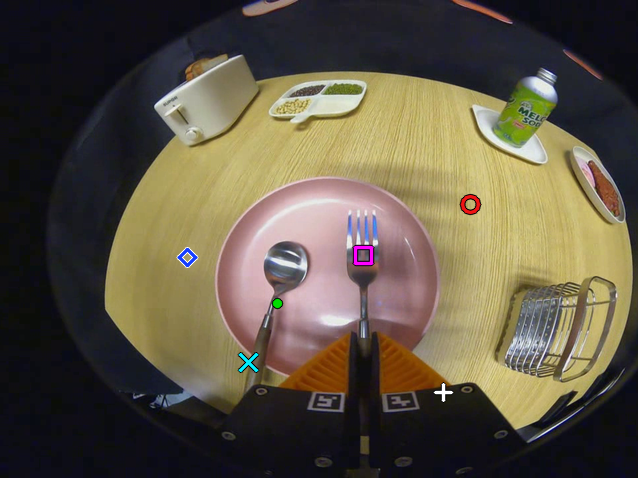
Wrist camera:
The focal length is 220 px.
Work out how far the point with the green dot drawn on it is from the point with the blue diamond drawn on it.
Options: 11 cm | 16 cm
16 cm
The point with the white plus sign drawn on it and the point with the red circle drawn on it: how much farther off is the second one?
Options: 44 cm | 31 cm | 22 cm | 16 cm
16 cm
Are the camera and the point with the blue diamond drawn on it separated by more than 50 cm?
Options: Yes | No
No
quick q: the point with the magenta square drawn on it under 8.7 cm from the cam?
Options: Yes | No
No
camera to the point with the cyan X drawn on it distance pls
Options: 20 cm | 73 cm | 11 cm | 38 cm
20 cm
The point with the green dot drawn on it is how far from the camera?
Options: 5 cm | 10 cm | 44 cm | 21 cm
21 cm
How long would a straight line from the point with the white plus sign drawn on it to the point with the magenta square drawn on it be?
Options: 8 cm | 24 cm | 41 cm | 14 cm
14 cm
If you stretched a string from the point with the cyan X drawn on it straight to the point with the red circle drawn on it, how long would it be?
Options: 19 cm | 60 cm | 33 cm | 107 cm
33 cm
